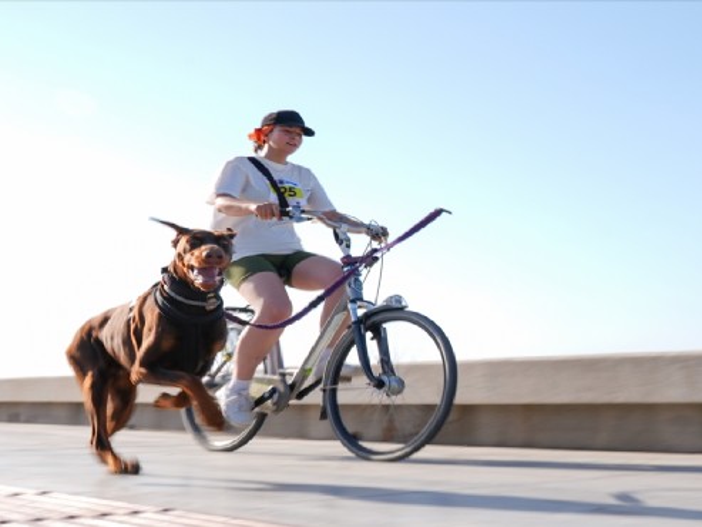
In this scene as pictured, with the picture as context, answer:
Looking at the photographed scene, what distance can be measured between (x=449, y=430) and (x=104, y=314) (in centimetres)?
243

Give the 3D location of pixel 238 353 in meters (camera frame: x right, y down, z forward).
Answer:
(-0.60, 0.49, 6.20)

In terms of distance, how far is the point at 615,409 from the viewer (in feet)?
20.5

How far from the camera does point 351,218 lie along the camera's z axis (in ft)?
19.8

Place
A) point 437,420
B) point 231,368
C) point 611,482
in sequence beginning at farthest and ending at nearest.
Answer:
1. point 231,368
2. point 437,420
3. point 611,482

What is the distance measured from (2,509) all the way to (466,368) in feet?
10.7

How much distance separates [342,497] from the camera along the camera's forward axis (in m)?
4.34

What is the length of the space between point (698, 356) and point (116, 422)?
9.62 ft

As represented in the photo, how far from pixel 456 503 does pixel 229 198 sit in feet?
8.00

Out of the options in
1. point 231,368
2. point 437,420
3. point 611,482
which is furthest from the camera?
point 231,368

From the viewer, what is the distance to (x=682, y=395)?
573cm

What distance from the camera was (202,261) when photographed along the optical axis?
5.04 meters

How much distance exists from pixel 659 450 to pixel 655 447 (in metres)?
0.03

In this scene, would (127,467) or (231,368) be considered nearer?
(127,467)

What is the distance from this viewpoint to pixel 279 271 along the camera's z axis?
6252 millimetres

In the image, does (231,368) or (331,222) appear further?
(231,368)

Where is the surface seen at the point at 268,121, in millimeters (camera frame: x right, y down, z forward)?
(-451, -774, 6304)

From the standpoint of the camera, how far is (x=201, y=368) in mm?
5389

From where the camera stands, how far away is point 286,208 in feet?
19.2

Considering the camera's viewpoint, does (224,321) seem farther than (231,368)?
No

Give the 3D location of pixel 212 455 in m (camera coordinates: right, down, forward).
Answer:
(-0.83, 1.15, 6.93)

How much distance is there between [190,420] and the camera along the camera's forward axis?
7.43m

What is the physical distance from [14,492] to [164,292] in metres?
1.09
